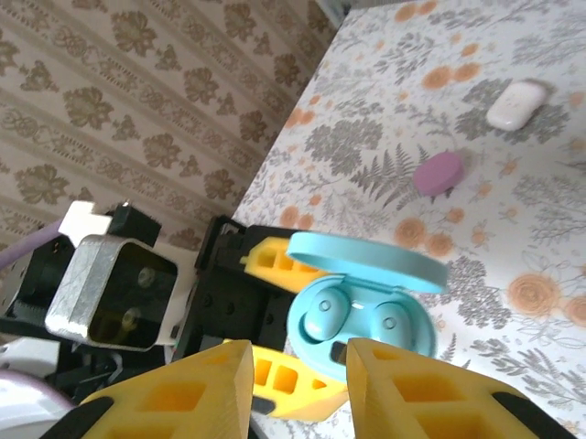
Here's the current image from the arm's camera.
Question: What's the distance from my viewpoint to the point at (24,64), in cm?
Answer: It's 50.0 centimeters away.

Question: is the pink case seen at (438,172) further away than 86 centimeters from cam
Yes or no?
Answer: no

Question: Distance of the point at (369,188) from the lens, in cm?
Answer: Approximately 51.6 centimeters.

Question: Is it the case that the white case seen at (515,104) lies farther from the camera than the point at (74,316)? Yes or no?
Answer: yes

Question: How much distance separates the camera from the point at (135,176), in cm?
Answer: 64.2 centimeters from the camera.

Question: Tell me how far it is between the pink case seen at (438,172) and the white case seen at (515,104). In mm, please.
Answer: Around 111 millimeters.

